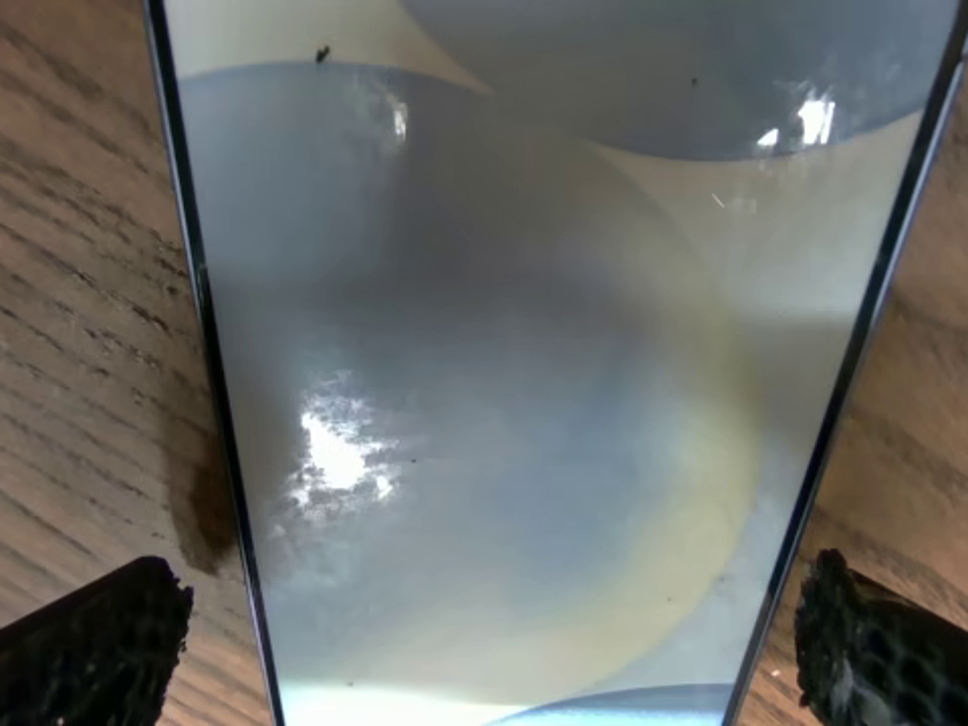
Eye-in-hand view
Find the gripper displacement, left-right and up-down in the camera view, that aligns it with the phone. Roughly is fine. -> Right: 0 inches, up: 2 inches.
